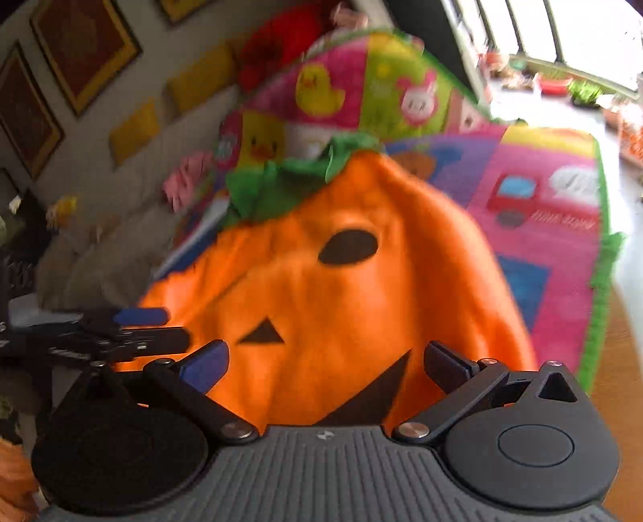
The camera's distance to the spot at column 180, row 59 comes out to 45 inches.
Checking the spot at column 244, row 358 against the spot at column 494, row 334, the one with less depth is the spot at column 494, row 334.
In this image, the depth of the spot at column 447, row 111 is roughly 22 inches.
From the lens, the spot at column 242, row 265 is about 13 inches away.
